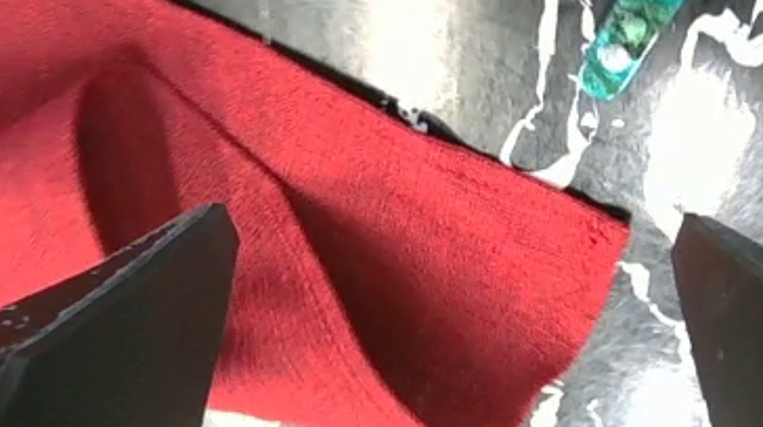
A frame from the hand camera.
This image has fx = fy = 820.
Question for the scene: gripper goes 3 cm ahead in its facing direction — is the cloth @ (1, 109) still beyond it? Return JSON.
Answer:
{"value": true}
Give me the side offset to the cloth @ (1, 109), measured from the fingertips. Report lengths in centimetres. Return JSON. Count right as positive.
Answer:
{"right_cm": -13.7}
